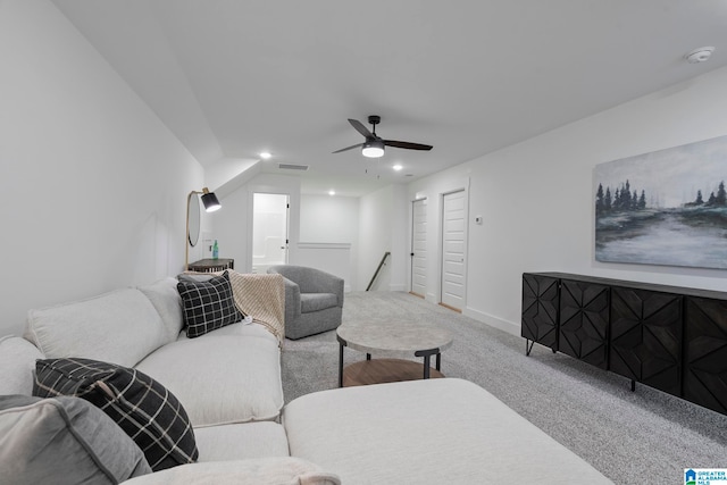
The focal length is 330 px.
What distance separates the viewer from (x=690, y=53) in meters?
2.17

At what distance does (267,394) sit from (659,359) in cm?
257

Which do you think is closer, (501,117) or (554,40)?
(554,40)

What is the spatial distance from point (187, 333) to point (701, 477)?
9.80 ft

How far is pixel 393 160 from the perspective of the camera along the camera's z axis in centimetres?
519

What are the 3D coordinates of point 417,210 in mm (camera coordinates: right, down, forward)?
(1151, -679, 7035)

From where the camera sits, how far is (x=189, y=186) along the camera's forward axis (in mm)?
4211

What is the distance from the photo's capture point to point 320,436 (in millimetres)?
1073

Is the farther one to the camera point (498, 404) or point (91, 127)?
point (91, 127)

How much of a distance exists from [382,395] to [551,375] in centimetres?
220

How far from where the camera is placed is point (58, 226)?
163 centimetres

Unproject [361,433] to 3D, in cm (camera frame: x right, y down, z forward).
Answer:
(-1, 63, 108)

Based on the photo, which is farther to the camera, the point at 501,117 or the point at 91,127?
the point at 501,117

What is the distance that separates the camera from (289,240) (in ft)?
21.1

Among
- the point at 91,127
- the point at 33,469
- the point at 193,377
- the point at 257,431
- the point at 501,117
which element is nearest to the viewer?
the point at 33,469

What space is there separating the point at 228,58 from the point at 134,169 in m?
1.10

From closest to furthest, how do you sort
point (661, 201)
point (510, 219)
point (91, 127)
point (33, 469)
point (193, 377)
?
point (33, 469) → point (193, 377) → point (91, 127) → point (661, 201) → point (510, 219)

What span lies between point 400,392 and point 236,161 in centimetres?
491

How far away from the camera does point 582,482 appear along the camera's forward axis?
0.87 metres

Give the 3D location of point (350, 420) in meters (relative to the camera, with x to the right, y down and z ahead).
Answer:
(-0.05, 0.63, 1.16)

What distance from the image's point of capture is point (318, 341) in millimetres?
3635

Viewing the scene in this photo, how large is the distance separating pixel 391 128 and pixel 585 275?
2529 millimetres

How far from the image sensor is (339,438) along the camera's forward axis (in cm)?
105
